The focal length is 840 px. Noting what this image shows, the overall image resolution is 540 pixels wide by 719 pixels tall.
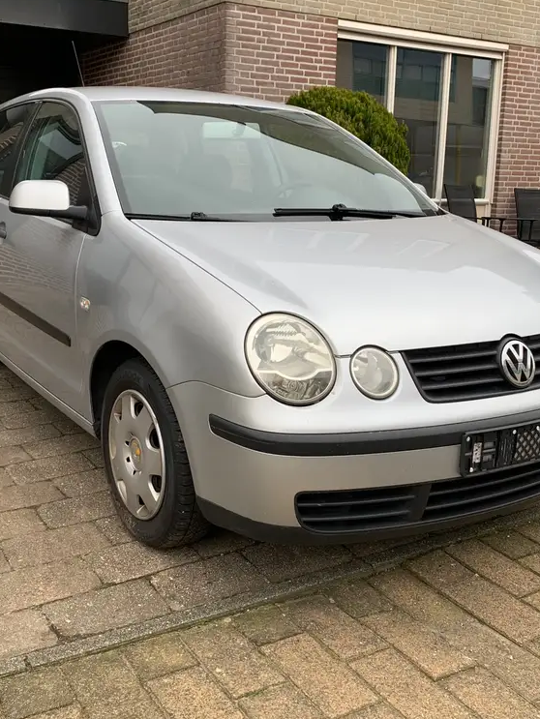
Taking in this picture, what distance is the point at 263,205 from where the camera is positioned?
3366 millimetres

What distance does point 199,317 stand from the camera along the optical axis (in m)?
2.51

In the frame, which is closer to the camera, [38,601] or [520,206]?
[38,601]

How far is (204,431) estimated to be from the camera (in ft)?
8.23

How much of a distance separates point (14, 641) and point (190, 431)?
80 centimetres

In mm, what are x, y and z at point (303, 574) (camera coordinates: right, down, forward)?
(115, 740, 2898)

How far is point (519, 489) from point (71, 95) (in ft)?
8.44

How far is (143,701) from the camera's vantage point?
223cm

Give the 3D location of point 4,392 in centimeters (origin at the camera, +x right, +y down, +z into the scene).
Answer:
(-156, 19, 488)

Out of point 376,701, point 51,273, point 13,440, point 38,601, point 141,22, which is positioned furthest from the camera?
point 141,22

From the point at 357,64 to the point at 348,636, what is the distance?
860 centimetres

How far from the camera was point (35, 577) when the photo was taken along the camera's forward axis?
285 cm

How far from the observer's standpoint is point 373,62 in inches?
396

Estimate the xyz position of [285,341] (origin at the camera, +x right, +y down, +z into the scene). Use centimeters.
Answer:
(5, -5, 242)

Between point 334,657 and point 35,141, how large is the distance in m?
2.77

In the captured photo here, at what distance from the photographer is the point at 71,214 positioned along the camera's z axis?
3.20 meters

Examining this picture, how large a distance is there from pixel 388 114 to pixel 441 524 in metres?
6.87

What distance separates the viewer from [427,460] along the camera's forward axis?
7.98 feet

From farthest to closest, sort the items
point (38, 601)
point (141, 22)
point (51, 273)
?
point (141, 22) → point (51, 273) → point (38, 601)

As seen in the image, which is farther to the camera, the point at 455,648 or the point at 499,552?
the point at 499,552

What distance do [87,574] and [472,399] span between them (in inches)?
56.0

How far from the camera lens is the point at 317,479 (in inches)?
93.6

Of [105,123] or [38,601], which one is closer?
[38,601]
